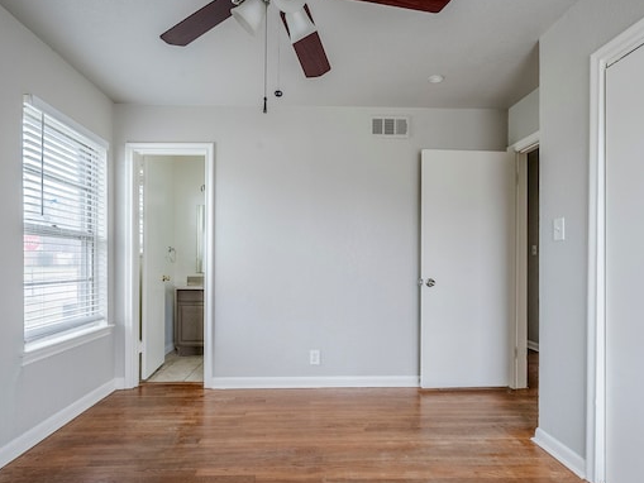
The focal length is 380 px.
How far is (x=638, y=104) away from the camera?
172cm

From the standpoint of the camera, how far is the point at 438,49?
2.47 m

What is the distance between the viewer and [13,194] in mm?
2121

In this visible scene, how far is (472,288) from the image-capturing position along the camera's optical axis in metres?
3.22

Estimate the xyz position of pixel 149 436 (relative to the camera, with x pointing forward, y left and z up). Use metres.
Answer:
(2.34, 1.08, -1.23)

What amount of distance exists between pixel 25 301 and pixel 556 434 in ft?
10.4

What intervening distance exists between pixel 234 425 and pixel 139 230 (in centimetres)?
185

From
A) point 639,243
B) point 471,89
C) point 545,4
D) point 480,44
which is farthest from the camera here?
point 471,89

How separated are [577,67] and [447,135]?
1.40 meters

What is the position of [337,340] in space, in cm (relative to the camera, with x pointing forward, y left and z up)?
(331, -13, -87)

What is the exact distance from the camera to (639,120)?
1705 mm

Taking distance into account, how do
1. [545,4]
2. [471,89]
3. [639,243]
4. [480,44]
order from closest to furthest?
[639,243] → [545,4] → [480,44] → [471,89]

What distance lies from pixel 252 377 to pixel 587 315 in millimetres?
2483

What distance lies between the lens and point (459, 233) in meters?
3.24

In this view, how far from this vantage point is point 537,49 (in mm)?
2480

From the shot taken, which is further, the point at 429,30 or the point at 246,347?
the point at 246,347

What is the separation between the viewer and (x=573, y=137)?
6.81 feet

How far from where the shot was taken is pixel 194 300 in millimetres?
4219

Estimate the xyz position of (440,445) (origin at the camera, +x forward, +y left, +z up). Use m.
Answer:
(2.25, -0.71, -1.22)

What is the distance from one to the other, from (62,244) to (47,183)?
16.8 inches

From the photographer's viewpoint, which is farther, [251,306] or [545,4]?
[251,306]

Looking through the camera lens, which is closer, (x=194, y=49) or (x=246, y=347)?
(x=194, y=49)

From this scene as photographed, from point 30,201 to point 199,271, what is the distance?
2.52m
